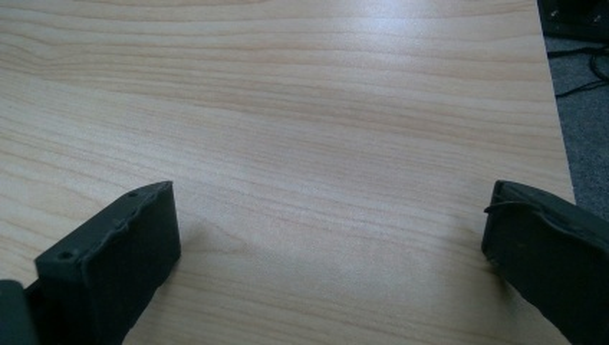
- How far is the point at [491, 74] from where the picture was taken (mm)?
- 128 millimetres
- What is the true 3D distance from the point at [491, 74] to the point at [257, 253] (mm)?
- 118 millimetres
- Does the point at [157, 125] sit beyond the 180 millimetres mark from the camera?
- no
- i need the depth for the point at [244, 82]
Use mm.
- 127 millimetres
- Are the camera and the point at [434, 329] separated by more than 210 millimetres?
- no
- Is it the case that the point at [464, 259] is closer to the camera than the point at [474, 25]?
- yes
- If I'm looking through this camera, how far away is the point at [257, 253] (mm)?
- 96 millimetres
